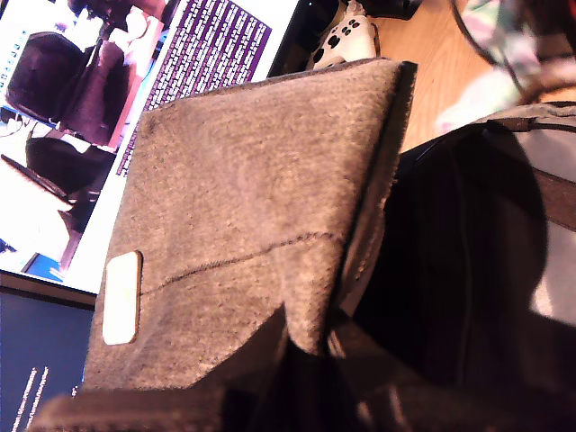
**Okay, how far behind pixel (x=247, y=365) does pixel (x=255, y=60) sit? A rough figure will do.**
0.49 metres behind.

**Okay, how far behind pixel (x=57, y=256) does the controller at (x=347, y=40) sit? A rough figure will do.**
0.09 metres behind.

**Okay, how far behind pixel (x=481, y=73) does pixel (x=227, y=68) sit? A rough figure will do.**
0.11 metres behind.

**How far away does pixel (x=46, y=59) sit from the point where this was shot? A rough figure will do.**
Depth: 0.47 metres.

